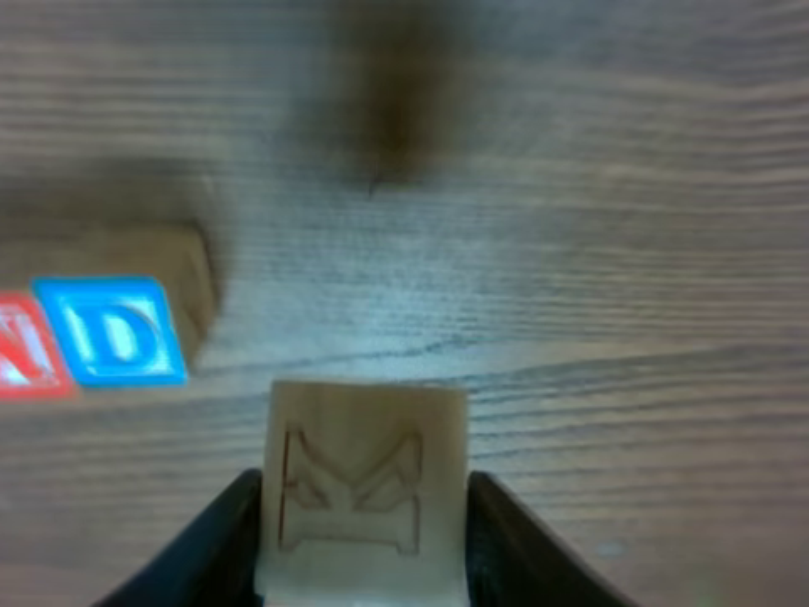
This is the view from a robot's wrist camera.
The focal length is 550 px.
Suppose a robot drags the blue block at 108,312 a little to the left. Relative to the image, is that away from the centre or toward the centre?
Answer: away from the centre
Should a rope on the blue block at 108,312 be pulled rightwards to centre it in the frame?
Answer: yes
